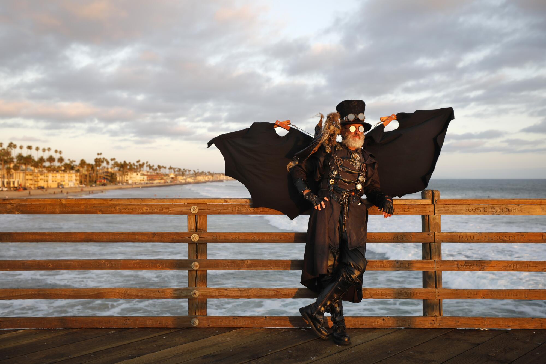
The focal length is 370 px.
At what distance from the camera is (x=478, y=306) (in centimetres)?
645

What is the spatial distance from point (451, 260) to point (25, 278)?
28.0 ft

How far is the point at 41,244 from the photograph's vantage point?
13.0 meters

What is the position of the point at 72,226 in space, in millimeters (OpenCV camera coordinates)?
(-10286, 2286, 19078)

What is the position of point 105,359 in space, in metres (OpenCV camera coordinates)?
(-1.24, 1.32, 2.75)

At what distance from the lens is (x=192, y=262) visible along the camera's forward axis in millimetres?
3395

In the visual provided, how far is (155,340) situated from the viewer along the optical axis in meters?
3.12

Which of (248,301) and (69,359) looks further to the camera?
(248,301)

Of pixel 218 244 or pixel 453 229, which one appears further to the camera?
pixel 453 229

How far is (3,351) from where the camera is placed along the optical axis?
2893 millimetres

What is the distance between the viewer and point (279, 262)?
339 centimetres

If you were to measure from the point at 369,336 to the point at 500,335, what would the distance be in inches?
44.3

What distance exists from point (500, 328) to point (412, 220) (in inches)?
722

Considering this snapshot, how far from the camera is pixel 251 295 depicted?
3385mm

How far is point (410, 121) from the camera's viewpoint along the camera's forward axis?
11.7 feet

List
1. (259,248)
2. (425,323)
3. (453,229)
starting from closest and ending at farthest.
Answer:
1. (425,323)
2. (259,248)
3. (453,229)

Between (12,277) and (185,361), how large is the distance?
7.42 meters

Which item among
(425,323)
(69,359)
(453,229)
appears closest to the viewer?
(69,359)

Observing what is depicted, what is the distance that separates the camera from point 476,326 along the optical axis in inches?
130

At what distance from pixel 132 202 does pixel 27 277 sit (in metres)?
6.61

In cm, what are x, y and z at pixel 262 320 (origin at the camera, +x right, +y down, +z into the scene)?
(-9, 126, 337)

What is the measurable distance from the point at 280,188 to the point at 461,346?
1.96 meters

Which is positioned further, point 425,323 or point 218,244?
point 218,244
